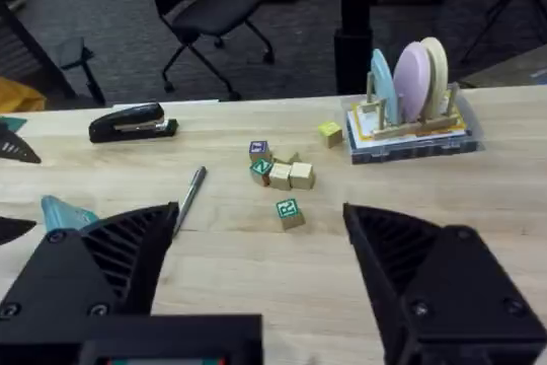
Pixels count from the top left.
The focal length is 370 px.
distance camera the grey metallic pen
(in inches) Answer in JSON.
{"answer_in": 25.2}
Width of the black stapler please. (in inches) Answer in JSON.
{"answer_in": 2.6}
Roughly how long would you say the black stapler is? (in inches) Answer in JSON.
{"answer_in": 6.8}
